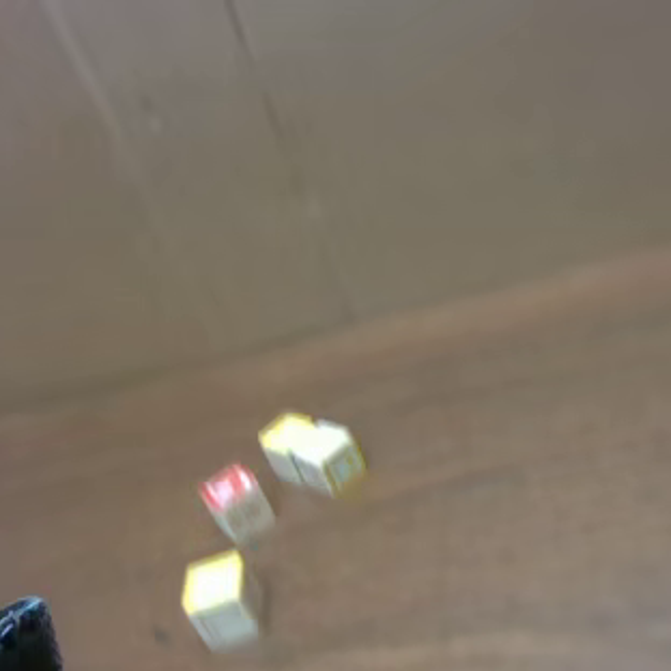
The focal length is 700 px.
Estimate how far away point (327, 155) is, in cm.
58.4
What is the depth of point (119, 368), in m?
0.726
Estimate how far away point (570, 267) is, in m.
0.611
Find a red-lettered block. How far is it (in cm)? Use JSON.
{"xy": [231, 493], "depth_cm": 42.7}
